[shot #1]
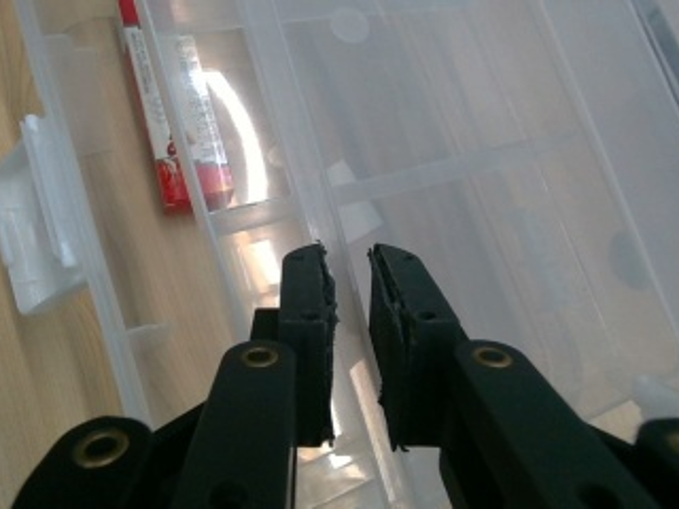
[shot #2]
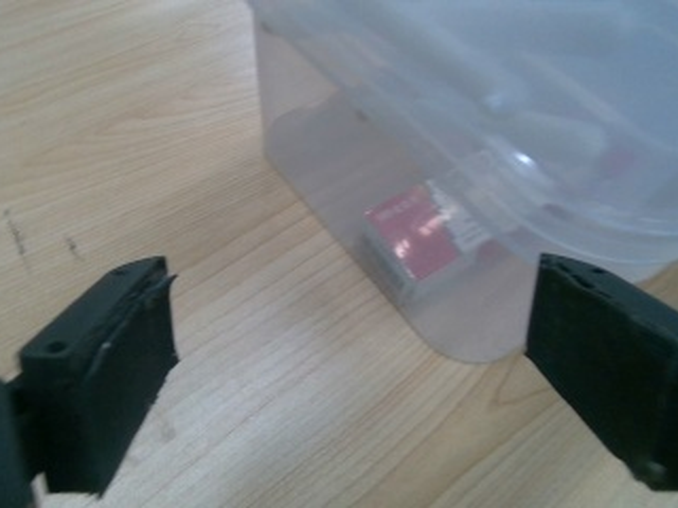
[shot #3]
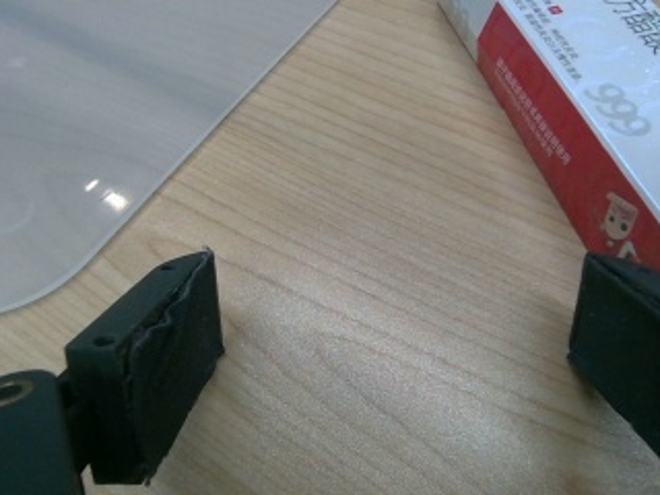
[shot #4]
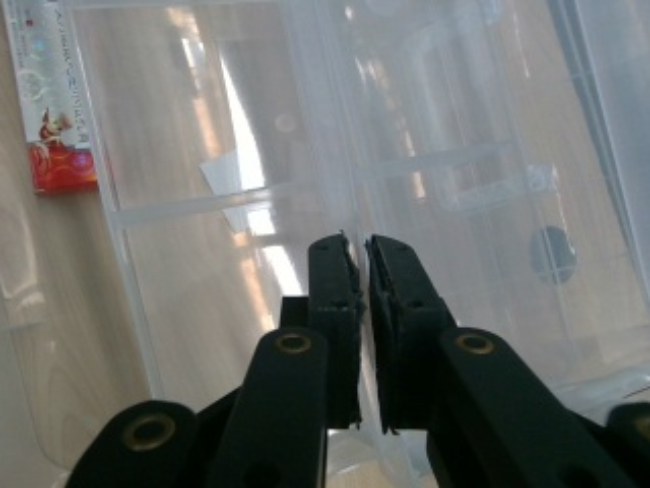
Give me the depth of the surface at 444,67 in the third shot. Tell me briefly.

The surface at 444,67 in the third shot sits about 144 mm away.

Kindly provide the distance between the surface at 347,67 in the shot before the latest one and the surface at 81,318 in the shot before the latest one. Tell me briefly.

Close to 106 mm.

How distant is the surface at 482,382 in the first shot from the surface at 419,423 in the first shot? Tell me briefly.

The distance is about 20 mm.

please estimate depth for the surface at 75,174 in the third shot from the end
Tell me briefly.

Maybe 232 mm.

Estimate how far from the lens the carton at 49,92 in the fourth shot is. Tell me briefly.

Estimated at 264 mm.

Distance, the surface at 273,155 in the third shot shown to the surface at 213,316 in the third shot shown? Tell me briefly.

Around 58 mm, point to point.

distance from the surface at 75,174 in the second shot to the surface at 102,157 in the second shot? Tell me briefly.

It comes to 17 mm.

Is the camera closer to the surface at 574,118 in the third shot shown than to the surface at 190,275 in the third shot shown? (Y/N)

N

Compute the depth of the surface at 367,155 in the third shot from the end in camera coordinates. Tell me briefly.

It's roughly 181 mm from the lens.

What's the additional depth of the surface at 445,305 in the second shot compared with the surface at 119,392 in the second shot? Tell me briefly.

Close to 117 mm.

